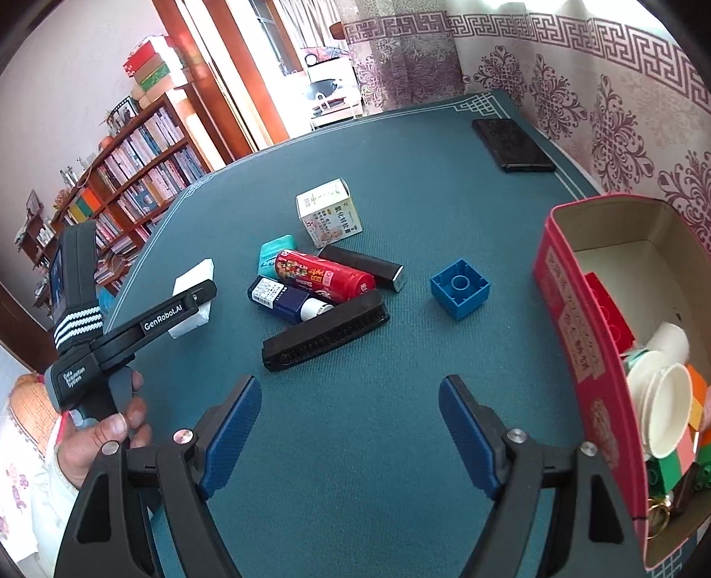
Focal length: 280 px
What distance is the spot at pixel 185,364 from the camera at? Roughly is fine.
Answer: 24 centimetres
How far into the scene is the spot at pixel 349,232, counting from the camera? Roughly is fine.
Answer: 28 centimetres
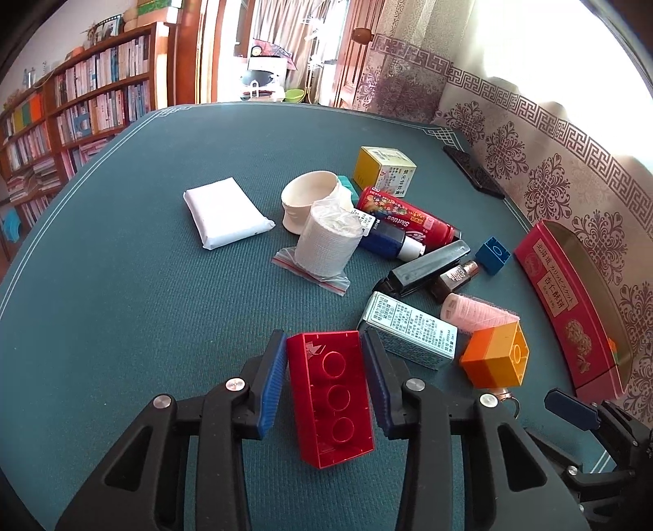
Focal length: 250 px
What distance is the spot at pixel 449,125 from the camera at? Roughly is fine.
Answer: 52 centimetres
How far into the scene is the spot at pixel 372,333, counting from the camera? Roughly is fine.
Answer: 11 centimetres
